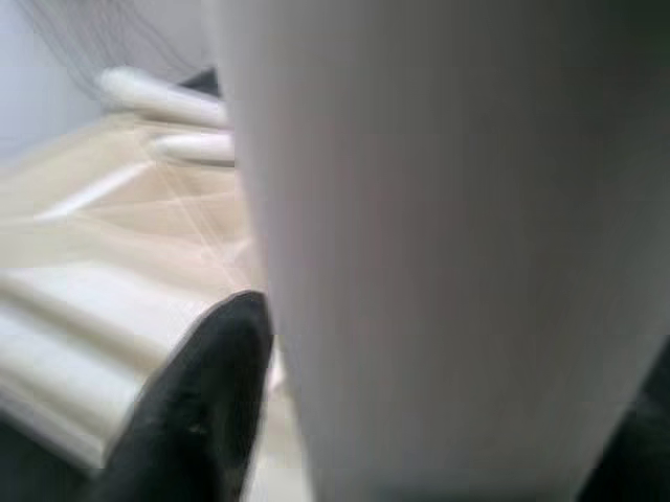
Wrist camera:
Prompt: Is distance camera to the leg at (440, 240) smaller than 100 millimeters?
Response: yep

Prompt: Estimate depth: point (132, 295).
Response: 261 millimeters

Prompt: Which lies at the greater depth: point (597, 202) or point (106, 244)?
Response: point (106, 244)

